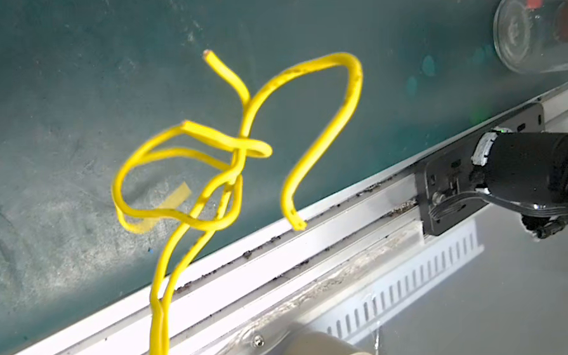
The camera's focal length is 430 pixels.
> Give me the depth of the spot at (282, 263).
Roughly 14.1 inches.
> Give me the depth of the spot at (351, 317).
Roughly 16.3 inches.
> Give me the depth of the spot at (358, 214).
Roughly 16.1 inches.
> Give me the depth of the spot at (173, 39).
Roughly 10.8 inches.
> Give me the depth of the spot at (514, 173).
Roughly 18.1 inches.
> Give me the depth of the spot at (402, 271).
Roughly 17.9 inches.
